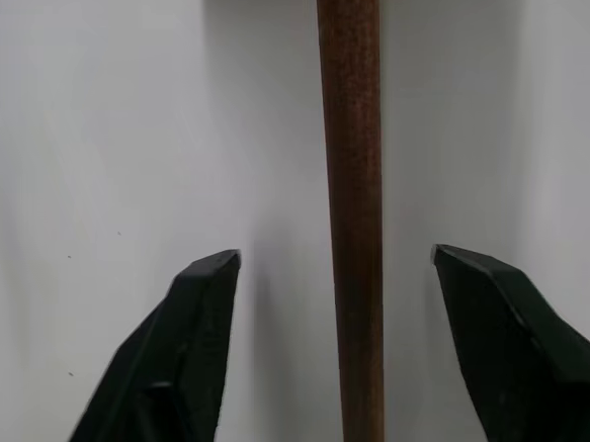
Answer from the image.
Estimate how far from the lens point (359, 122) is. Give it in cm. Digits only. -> 7.8
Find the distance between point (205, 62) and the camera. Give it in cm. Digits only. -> 11.4
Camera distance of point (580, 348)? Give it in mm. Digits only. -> 61
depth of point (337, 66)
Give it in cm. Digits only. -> 7.5
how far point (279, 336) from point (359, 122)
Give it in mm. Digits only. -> 76
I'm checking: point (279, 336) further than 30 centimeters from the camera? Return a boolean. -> False
